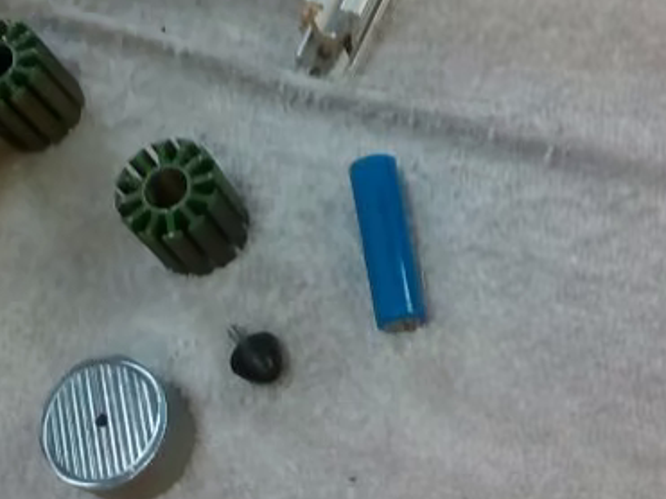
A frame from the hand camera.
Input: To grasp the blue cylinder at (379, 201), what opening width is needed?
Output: ~1.8cm.
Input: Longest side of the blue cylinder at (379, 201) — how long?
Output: ~6.6cm.
